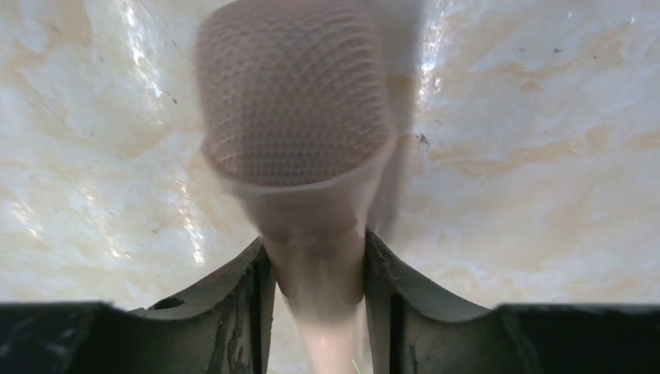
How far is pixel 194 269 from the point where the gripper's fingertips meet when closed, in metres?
0.074

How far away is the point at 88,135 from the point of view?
12.4 centimetres

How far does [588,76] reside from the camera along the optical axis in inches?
3.95

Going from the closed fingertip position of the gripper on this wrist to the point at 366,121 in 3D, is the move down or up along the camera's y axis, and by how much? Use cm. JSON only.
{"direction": "up", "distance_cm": 4.1}

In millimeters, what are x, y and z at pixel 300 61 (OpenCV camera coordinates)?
(-8, -34, 91)

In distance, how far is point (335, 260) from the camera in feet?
0.404

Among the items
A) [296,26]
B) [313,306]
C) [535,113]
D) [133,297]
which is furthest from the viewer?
[133,297]

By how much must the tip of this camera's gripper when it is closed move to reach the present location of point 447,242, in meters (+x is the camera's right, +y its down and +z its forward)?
(0.056, 0.003, 0.001)

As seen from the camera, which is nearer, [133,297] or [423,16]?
[423,16]

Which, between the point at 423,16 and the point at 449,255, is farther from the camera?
the point at 449,255

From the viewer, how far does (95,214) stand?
0.152 m

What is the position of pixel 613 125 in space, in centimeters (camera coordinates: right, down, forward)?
(9.4, -2.1, 11.0)

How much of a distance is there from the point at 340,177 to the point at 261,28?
0.156ft

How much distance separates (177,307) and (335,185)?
5.6 cm

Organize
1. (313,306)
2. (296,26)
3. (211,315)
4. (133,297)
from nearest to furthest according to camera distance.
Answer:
(211,315)
(296,26)
(313,306)
(133,297)

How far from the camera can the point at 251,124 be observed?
99 millimetres

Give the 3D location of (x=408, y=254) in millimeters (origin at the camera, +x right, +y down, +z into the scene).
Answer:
(36, 30, 157)

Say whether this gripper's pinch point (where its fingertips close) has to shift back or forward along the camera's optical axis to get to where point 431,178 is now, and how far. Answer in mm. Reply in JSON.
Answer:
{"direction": "back", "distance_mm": 21}

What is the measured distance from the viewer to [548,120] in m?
0.110

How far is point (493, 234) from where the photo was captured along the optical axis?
0.145 meters

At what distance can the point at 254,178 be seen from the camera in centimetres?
10.6

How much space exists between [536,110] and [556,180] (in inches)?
1.31

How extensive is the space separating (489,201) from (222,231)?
0.115 m

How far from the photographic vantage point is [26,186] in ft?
0.468

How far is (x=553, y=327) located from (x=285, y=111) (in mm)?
81

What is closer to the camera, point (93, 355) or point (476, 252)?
point (93, 355)

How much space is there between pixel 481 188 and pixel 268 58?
0.300 ft
